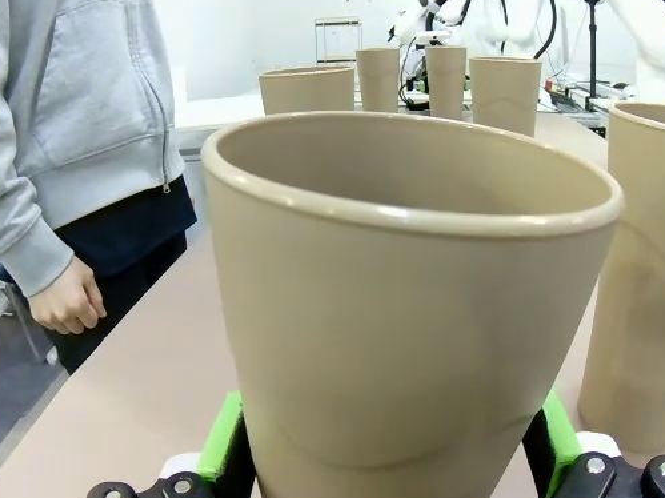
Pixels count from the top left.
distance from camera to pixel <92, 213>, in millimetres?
557 millimetres
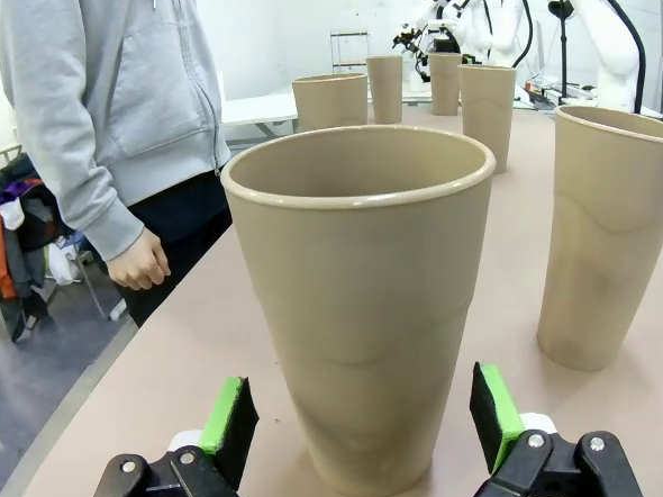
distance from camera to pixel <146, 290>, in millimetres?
618 millimetres
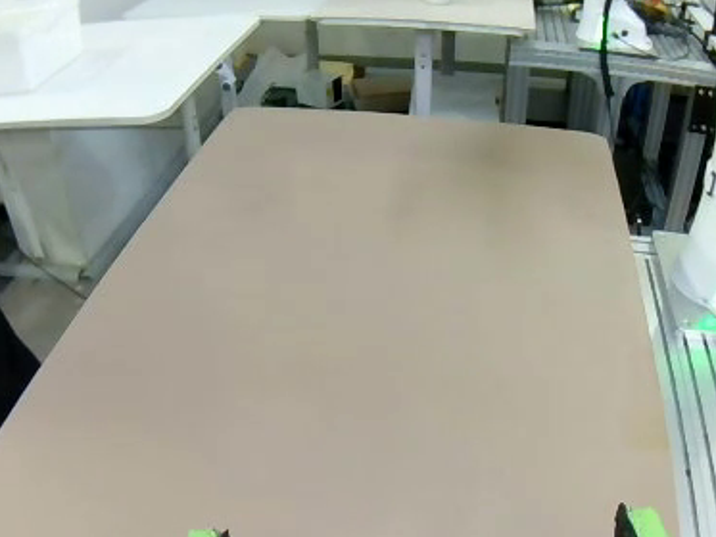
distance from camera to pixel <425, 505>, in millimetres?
519 millimetres
